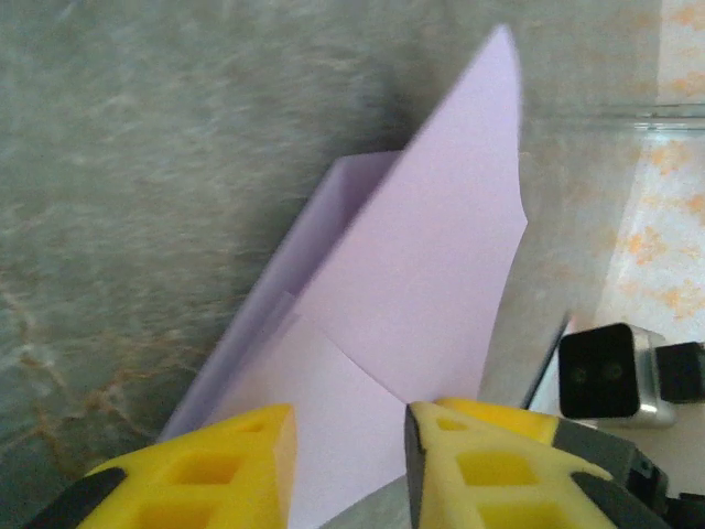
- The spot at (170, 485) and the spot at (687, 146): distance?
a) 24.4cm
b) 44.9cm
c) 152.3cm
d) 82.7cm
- d) 82.7cm
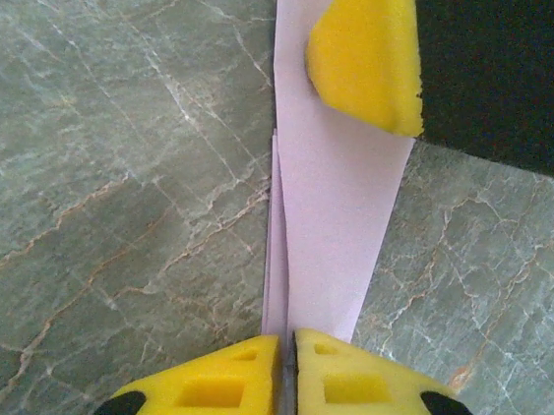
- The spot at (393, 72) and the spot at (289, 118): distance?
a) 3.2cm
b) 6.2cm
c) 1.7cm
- a) 3.2cm
